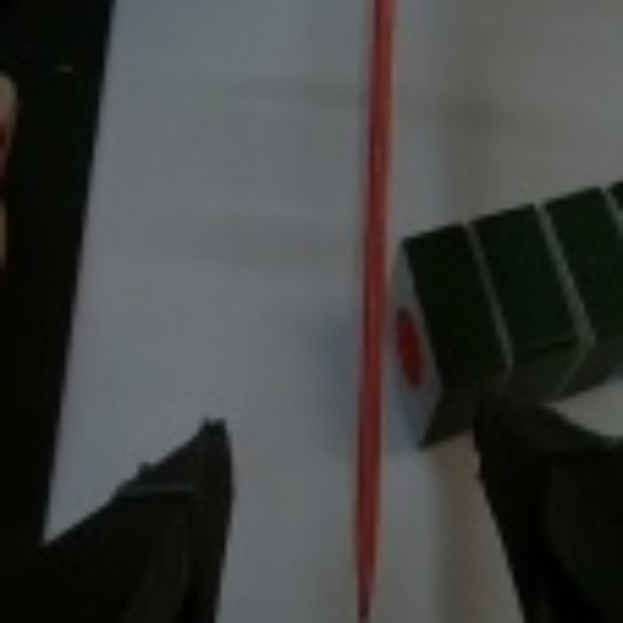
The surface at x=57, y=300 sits 11.1 inches from the camera.
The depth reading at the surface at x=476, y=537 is 10.4 inches.
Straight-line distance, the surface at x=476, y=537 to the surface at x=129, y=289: 5.0 inches.
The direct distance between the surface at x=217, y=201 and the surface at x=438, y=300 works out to 3.6 inches.
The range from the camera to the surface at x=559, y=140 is 12.7 inches.
